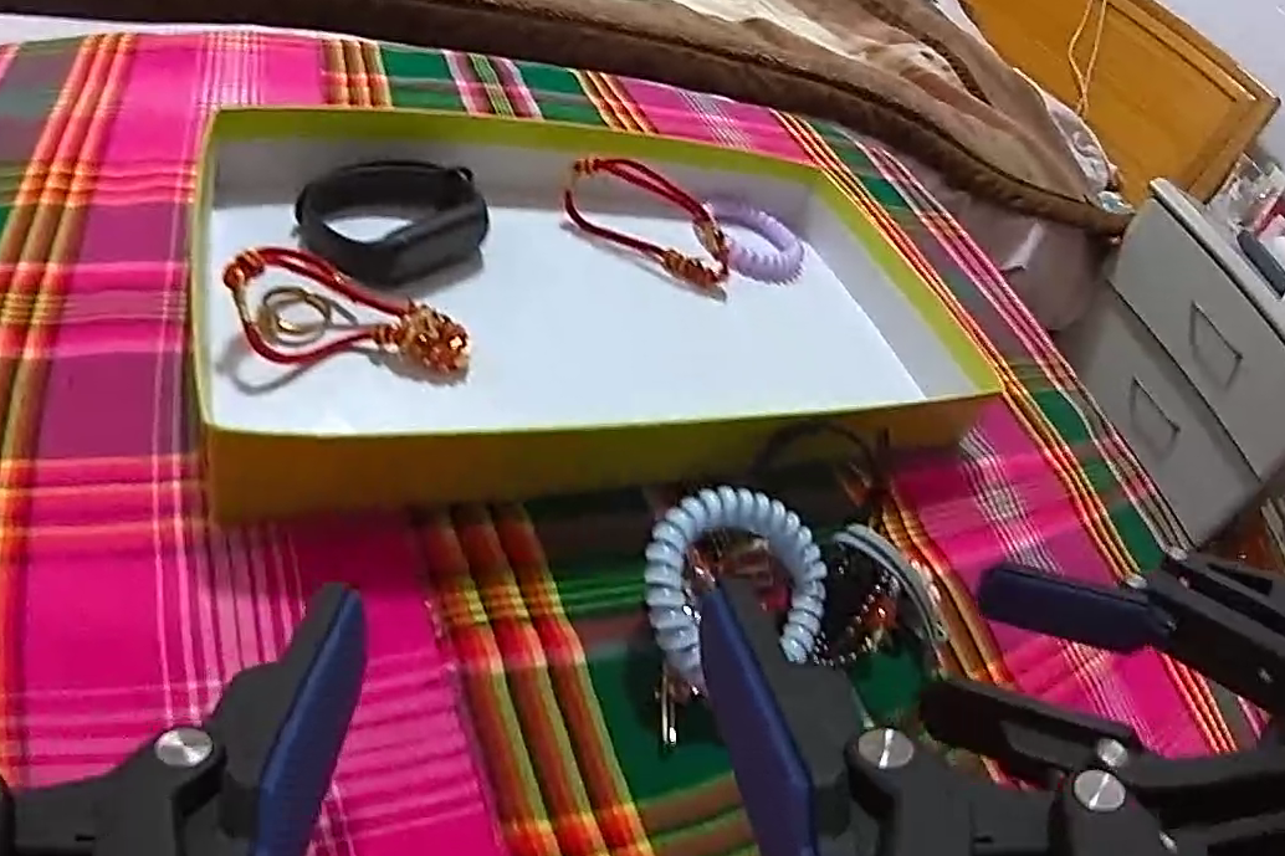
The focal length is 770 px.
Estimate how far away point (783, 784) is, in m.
0.077
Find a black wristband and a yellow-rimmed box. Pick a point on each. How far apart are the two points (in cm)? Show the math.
Black wristband: at (448, 234), depth ≈ 24.3 cm
Yellow-rimmed box: at (605, 374), depth ≈ 24.4 cm
Gap in the image plane ≈ 6.8 cm
Depth gap = 24.4 − 24.3 = 0.1 cm
Straight-line distance = √(gap in the image plane² + depth gap²) = √(6.8² + 0.1²) = 6.8 cm
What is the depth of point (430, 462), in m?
0.174
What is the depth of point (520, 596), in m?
0.182
